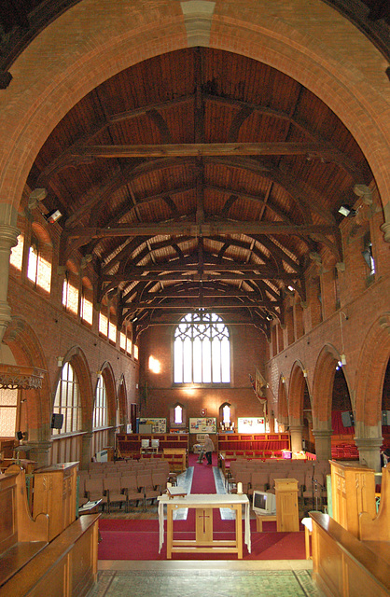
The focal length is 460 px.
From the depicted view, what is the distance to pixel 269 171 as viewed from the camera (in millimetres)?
11703

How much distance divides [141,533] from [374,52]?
8198 millimetres

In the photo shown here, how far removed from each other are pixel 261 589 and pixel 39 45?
7.49 metres

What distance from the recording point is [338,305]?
510 inches

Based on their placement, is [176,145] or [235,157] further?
[235,157]

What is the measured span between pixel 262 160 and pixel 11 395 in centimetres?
893

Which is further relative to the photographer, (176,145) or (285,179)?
(285,179)

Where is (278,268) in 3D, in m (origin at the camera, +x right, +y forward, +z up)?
(2.93, 16.06, 1.06)

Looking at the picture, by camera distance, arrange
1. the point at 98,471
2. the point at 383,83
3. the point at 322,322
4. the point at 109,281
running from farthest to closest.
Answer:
the point at 109,281, the point at 322,322, the point at 98,471, the point at 383,83

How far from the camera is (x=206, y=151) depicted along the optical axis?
9039 millimetres

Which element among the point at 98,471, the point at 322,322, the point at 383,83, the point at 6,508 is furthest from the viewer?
the point at 322,322

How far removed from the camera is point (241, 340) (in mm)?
26391

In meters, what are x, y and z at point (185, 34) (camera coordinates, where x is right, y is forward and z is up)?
(-0.15, 6.91, 3.97)

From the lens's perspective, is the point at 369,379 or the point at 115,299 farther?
the point at 115,299

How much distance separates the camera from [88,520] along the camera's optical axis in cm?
533

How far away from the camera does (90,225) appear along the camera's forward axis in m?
12.1

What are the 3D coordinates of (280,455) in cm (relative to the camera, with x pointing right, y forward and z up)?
(327, 1755, -602)

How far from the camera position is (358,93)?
6.30m

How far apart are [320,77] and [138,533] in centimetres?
775

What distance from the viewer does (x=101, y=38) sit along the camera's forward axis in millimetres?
6527

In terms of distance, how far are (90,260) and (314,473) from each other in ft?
28.1

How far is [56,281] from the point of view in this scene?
1184cm

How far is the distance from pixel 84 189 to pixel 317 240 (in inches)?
246
